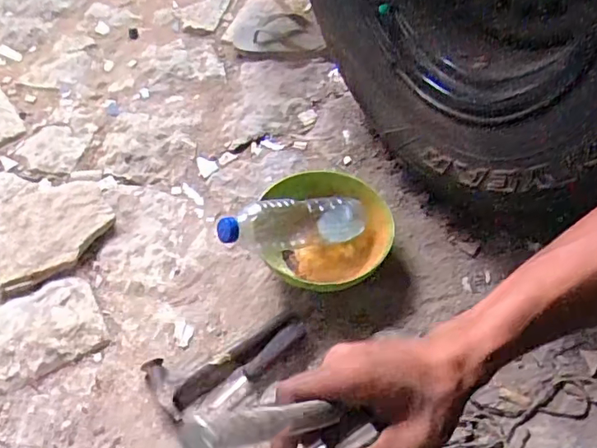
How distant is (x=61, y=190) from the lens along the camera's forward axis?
893mm

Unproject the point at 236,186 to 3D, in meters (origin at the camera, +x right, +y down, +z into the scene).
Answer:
(-0.101, -0.061, 0.891)

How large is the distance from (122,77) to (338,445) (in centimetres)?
96.5

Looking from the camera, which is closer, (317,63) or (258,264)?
(258,264)

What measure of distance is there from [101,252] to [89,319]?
4.87 inches

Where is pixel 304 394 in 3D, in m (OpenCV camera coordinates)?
(0.003, 0.092, 0.296)

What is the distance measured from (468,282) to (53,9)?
3.463 feet

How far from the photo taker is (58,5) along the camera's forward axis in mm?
1209

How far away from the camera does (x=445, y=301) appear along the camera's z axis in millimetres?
739

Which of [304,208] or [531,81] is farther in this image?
[304,208]

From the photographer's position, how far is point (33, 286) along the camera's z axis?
0.790 meters

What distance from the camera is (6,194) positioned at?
921 mm

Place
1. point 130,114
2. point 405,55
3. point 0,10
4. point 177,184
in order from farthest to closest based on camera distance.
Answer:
1. point 0,10
2. point 130,114
3. point 177,184
4. point 405,55

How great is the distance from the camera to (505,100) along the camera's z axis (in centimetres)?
59.9

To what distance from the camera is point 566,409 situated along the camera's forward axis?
0.645 meters

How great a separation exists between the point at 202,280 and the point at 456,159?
0.396 meters

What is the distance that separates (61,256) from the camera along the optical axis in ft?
2.638

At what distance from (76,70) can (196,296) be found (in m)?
0.599

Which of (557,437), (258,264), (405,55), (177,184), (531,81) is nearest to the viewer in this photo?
(531,81)

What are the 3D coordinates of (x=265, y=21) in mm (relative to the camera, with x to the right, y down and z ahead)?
(-65, -399, 1075)

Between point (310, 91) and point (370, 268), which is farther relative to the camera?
point (310, 91)

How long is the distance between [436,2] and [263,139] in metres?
0.396

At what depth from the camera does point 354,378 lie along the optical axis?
0.984ft
